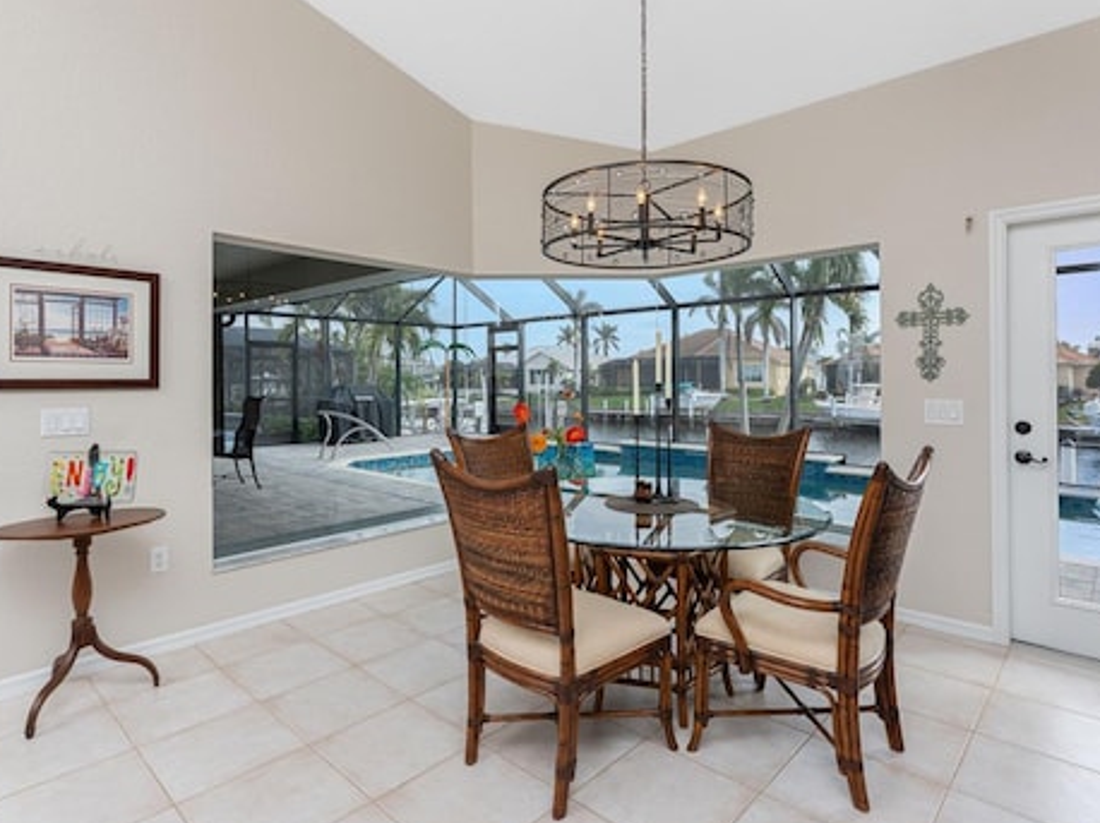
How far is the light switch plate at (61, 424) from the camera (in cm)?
278.3
